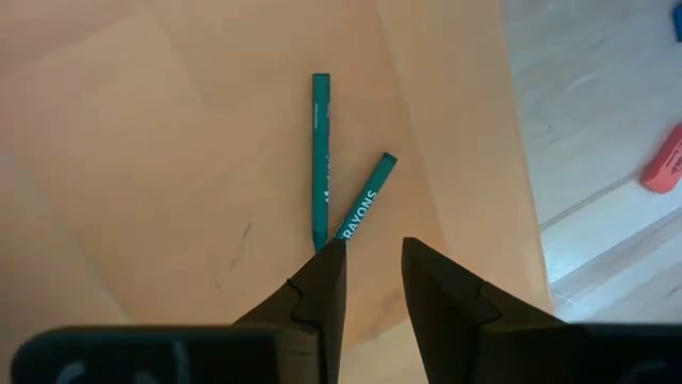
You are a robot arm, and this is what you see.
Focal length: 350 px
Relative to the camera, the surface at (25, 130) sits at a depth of 5.3 inches.
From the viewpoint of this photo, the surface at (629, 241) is 9.3 inches away.
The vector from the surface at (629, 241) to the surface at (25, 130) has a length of 13.6 inches.
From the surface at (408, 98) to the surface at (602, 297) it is 8.3 inches.
